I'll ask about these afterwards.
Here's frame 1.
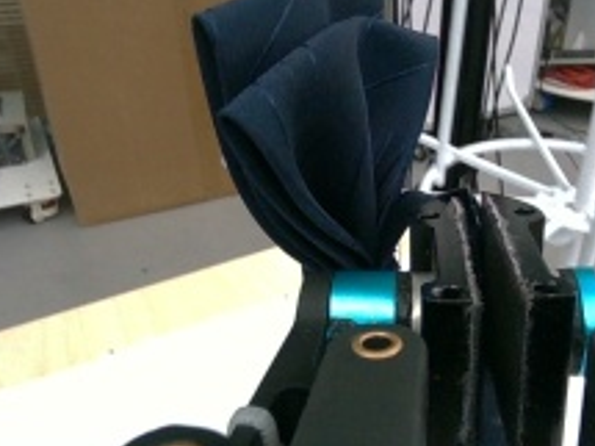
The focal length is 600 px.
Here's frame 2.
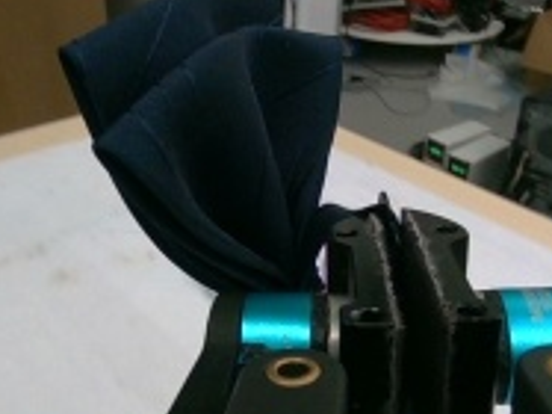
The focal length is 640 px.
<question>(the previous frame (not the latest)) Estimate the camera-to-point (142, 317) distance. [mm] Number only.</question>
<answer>493</answer>
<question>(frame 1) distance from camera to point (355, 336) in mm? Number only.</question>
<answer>71</answer>
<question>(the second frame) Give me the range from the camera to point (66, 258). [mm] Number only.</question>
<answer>423</answer>
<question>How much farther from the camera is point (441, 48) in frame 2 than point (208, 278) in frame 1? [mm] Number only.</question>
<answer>2619</answer>
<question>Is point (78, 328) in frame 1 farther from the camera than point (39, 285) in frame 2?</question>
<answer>Yes</answer>
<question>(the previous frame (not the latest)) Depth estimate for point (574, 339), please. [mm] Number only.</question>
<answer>76</answer>
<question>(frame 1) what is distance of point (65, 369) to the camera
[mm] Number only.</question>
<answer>431</answer>
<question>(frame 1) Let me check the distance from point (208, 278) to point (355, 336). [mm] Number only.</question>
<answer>470</answer>
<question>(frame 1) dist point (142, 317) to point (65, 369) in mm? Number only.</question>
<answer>75</answer>
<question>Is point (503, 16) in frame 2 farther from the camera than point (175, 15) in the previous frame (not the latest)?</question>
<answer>Yes</answer>
